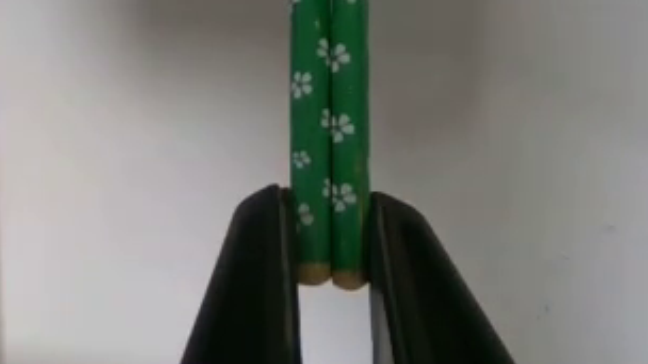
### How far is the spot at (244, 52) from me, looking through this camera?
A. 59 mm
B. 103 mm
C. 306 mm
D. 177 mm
D. 177 mm

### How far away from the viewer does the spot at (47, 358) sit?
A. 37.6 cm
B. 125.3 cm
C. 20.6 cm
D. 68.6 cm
C. 20.6 cm

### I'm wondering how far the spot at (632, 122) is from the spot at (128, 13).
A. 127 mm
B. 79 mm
A. 127 mm

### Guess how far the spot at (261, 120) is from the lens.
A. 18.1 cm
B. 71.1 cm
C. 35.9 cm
A. 18.1 cm

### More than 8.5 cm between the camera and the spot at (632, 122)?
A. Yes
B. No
A. Yes

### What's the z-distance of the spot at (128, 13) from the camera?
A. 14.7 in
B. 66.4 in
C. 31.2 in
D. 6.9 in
D. 6.9 in

